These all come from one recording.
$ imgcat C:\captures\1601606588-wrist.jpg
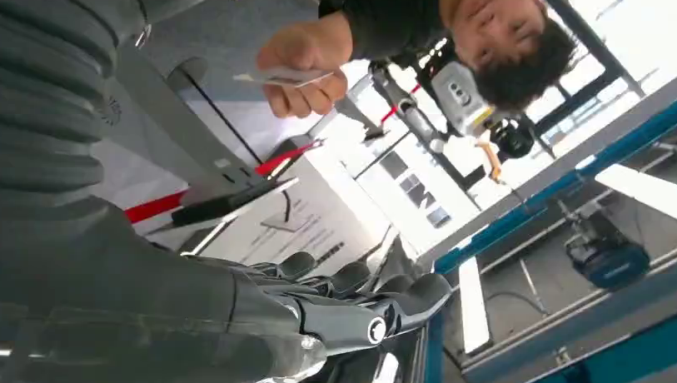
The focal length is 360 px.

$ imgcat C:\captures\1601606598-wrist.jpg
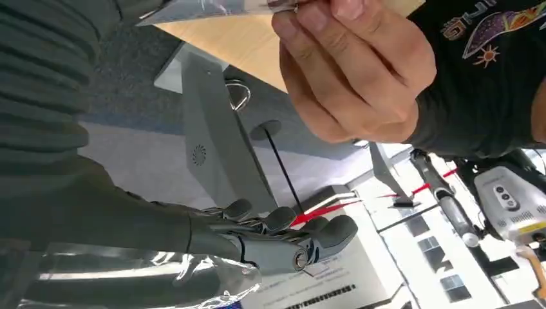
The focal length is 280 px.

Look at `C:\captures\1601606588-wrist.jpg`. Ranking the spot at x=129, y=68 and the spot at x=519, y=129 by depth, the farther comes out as the spot at x=519, y=129.
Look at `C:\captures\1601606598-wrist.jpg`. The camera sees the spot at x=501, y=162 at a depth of 1.49 m.
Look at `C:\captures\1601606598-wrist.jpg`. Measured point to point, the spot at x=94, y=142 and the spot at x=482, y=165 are 2.26 m apart.
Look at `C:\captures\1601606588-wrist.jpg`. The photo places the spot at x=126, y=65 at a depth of 1.22 m.
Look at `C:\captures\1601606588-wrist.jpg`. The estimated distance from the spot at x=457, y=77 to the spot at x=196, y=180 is 1.39 m.
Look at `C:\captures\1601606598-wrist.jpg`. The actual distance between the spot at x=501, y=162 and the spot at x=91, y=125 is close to 2.24 m.
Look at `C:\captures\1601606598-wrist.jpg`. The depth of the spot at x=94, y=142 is 1.64 m.
